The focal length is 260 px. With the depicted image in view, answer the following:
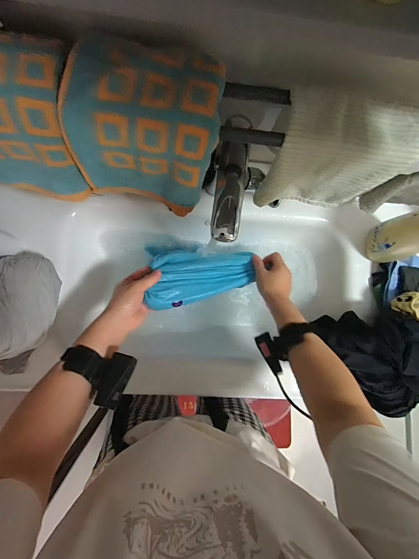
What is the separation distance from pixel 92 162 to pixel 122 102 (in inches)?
3.39

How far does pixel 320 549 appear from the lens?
213 mm

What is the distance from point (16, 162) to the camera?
296mm

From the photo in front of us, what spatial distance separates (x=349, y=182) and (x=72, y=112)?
341 millimetres

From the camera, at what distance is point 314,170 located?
325 mm

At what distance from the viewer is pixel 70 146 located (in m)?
0.279

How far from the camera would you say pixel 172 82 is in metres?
0.251

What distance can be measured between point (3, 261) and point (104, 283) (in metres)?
0.188

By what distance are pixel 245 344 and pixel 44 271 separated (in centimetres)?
42.6

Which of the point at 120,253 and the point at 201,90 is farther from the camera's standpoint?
the point at 120,253

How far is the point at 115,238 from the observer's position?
0.563 metres

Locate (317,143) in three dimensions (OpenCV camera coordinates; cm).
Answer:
(11.9, -15.1, 28.5)

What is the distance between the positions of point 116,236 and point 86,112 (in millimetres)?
332

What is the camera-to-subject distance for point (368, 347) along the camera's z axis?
0.473m

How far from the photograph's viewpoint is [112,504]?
0.801ft

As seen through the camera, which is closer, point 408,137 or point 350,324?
point 408,137

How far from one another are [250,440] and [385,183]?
0.439m

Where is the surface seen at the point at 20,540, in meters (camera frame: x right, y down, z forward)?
(-0.164, 0.224, 0.233)

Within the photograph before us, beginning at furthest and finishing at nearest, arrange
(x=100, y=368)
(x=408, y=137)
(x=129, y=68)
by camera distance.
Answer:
(x=100, y=368)
(x=408, y=137)
(x=129, y=68)

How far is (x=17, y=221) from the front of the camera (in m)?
0.482

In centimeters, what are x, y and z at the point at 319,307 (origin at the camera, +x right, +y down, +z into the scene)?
(24.3, 5.9, 59.2)

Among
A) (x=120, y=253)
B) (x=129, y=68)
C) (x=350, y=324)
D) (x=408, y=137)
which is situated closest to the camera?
(x=129, y=68)

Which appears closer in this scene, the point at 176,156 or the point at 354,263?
the point at 176,156
